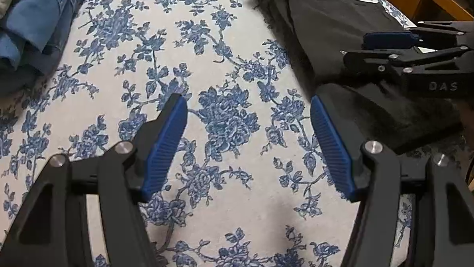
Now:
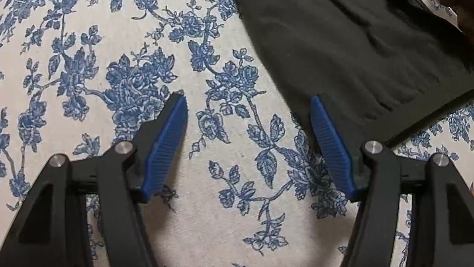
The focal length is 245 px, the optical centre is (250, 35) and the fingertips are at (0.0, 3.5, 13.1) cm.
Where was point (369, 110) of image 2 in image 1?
[378, 126]
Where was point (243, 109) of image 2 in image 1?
[295, 127]
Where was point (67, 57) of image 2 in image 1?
[163, 83]
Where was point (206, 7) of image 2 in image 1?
[267, 58]
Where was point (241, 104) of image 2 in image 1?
[294, 124]
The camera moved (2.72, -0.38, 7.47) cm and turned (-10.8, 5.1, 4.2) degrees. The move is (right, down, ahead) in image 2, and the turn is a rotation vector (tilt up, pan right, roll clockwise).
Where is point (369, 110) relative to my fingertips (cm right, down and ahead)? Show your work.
Same point in image 1: (378, 126)
Lens distortion: too large to triangulate
Estimated depth ≈ 12.2 cm
Right of the camera ≈ 6.7 cm
Down from the camera ≈ 4.2 cm
From the fingertips = (right, down, depth) − fingertips = (6.7, 4.2, 12.2) − (0.0, 3.5, 13.1) = (6.7, 0.7, -0.9) cm
Would closing now pinch that exact spot? no
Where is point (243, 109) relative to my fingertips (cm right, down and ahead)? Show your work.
Same point in image 1: (295, 127)
Lens distortion: too large to triangulate
Estimated depth ≈ 12.8 cm
Right of the camera = (x − centre x) × depth ÷ focal length = (243 − 250) × 12.8 ÷ 245 = -0.4 cm
Down from the camera = (y − centre y) × depth ÷ focal length = (109 − 35) × 12.8 ÷ 245 = 3.9 cm
From the fingertips = (right, down, depth) − fingertips = (-0.4, 3.9, 12.8) − (0.0, 3.5, 13.1) = (-0.4, 0.4, -0.3) cm
Would closing now pinch that exact spot? yes
